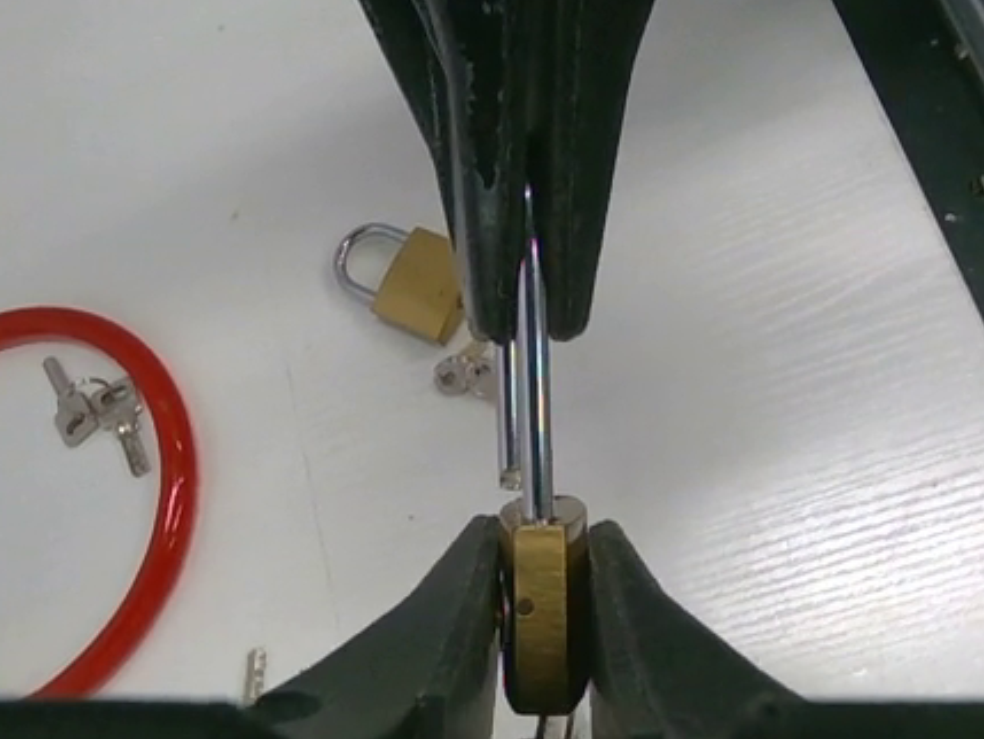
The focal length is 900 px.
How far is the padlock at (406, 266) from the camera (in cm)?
33.4
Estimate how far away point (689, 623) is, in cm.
10.0
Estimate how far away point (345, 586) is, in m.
0.313
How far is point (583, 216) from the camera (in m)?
0.113
